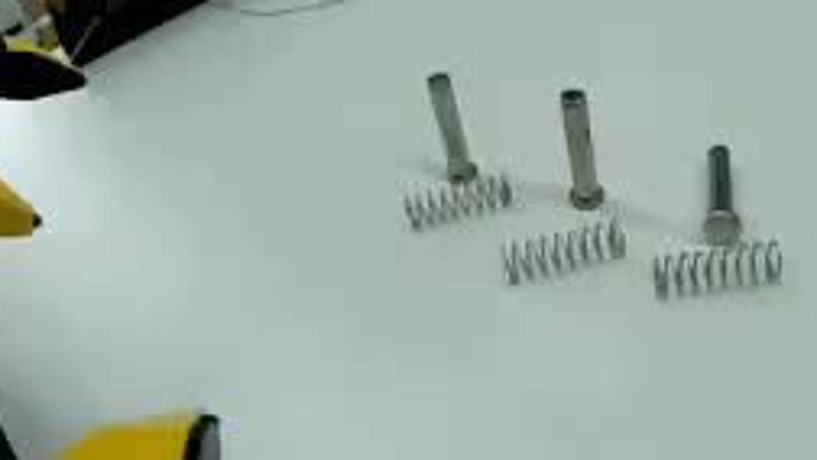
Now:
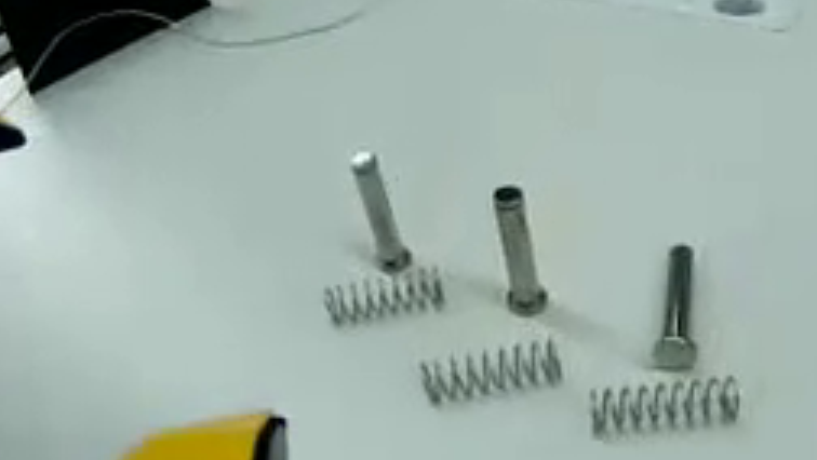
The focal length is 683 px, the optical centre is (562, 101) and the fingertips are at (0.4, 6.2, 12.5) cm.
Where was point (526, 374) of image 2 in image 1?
[594, 250]
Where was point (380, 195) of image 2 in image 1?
[451, 110]
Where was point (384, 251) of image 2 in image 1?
[453, 164]
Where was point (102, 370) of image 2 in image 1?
[164, 294]
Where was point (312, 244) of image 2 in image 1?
[382, 166]
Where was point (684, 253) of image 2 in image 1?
[722, 152]
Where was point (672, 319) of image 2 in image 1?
[717, 199]
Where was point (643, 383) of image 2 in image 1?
[698, 250]
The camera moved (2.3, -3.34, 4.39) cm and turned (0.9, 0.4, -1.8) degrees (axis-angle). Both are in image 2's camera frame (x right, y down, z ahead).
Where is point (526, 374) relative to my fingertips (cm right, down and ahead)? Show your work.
Match in image 1: (594, 250)
Lens distortion: too large to triangulate
Depth ≈ 24.5 cm
Right of the camera ≈ -1.3 cm
Down from the camera ≈ 10.4 cm
From the fingertips = (right, down, depth) - fingertips = (-1.3, 10.4, 24.5) - (0.4, 6.2, 12.5) = (-1.7, 4.2, 12.0) cm
Between the fingers? no
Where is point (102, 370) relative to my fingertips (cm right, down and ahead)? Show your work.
Match in image 1: (164, 294)
Lens distortion: too large to triangulate
Depth ≈ 24.7 cm
Right of the camera ≈ -21.4 cm
Down from the camera ≈ 12.6 cm
From the fingertips = (right, down, depth) - fingertips = (-21.4, 12.6, 24.7) - (0.4, 6.2, 12.5) = (-21.8, 6.4, 12.2) cm
Between the fingers? no
